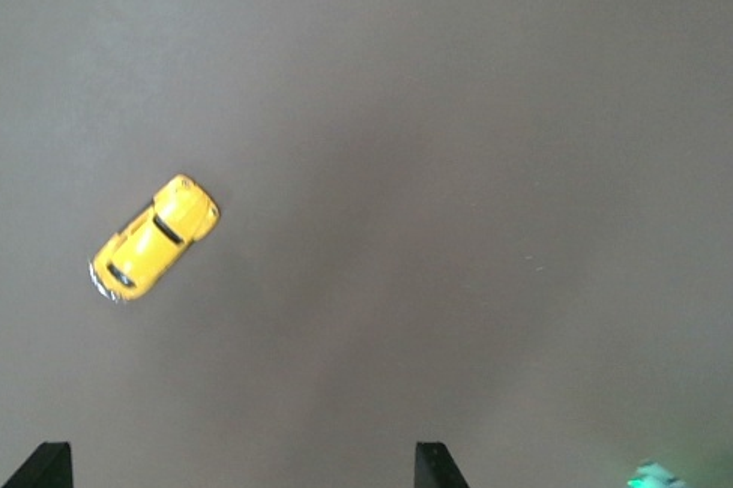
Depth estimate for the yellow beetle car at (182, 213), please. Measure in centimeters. 44 cm
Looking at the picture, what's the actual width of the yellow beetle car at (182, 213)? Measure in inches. 2 in
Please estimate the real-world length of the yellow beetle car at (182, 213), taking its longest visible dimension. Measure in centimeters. 12 cm
